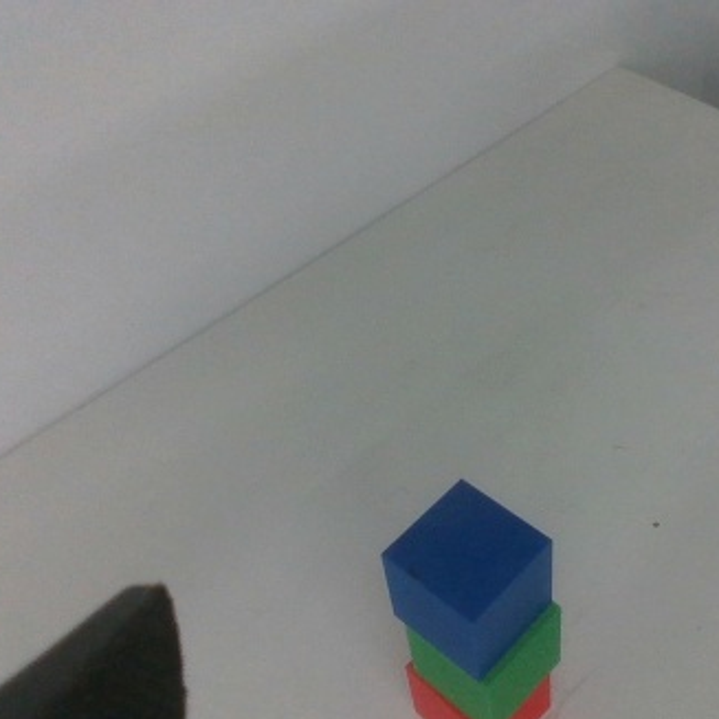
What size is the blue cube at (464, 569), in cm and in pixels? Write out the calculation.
True size ≈ 6.5 cm
Edges: (413, 523), (527, 627)
Apparent size = √((527 − 413)² + (627 − 523)²) = 154 px
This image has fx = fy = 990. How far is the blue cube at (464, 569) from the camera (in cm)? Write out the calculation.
Distance from the camera = focal length × true size ÷ apparent size = 990 × 6.5 ÷ 154 = 41.8 cm
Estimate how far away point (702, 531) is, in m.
0.582
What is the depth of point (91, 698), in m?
0.092
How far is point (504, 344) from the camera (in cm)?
70.4
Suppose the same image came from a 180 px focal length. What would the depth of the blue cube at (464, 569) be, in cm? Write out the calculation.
Distance from the camera = focal length × true size ÷ apparent size = 180 × 6.5 ÷ 154 = 7.6 cm
